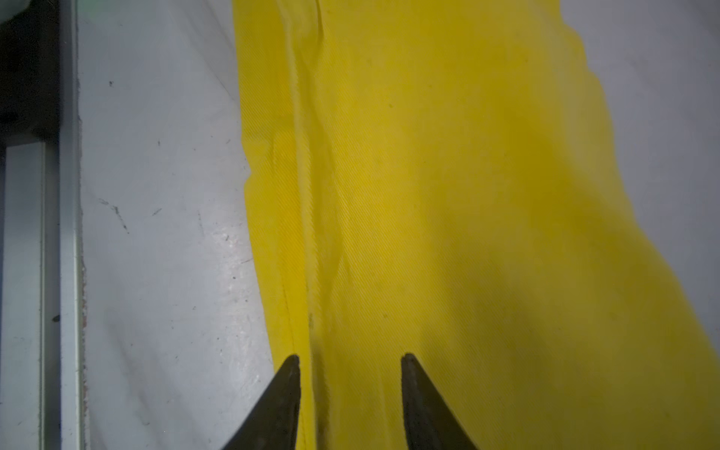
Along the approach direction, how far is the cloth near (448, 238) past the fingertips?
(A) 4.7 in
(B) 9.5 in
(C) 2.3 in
(C)
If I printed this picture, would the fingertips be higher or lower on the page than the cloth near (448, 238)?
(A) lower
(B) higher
(A)
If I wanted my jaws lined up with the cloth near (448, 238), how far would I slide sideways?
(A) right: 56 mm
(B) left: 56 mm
(A)
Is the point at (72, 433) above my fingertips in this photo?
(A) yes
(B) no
(B)
